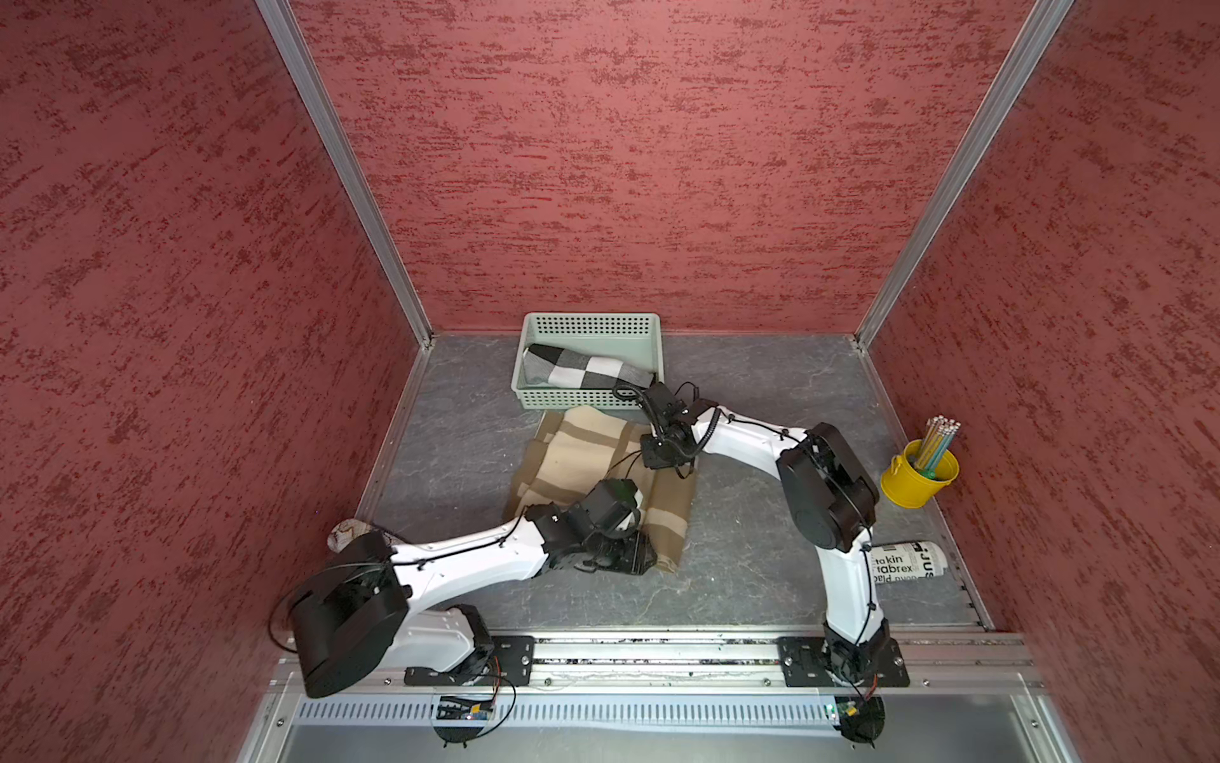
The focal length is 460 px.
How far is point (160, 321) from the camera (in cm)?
55.5
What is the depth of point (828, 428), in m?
0.574
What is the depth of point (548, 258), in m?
1.075
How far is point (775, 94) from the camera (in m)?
0.807
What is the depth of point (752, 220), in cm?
100.4
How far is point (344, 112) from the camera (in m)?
0.841
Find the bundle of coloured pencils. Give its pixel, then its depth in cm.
(942, 430), 84.1 cm
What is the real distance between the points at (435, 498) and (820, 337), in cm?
102.2
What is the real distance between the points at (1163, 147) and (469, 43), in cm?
98.2
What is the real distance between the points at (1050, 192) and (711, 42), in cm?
58.9
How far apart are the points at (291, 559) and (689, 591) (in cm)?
68.6
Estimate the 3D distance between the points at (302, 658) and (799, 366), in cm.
109.6
